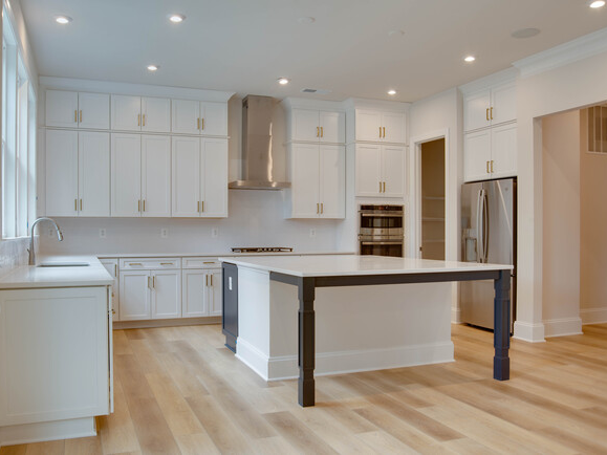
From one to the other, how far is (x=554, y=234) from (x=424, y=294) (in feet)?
6.34

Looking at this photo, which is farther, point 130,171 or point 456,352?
point 130,171

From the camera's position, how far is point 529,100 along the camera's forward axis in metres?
5.19

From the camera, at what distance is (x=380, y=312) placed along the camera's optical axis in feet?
13.7

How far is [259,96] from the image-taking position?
21.6ft

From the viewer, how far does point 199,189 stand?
634cm

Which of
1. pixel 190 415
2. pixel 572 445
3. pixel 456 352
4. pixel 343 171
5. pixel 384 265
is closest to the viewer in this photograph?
pixel 572 445

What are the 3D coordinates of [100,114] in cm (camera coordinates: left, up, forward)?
(228, 127, 597)

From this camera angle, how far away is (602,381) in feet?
12.4

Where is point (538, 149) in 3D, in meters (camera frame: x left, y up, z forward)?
(-2.30, 0.76, 5.18)

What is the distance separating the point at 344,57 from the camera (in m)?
5.10

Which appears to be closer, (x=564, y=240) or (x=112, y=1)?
(x=112, y=1)

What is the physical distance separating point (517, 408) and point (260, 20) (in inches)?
131

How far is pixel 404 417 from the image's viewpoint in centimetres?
304

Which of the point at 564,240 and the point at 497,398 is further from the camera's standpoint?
the point at 564,240

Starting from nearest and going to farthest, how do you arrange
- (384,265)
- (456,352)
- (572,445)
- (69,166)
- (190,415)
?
(572,445) < (190,415) < (384,265) < (456,352) < (69,166)

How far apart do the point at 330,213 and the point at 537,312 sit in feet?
9.16

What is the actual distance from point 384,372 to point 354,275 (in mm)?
1070

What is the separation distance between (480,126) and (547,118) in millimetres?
717

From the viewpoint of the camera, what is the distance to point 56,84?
5801 mm

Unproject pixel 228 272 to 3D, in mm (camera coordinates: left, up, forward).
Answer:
(687, -406, 4834)

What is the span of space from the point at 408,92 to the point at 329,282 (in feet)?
12.6

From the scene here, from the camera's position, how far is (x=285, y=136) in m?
6.97
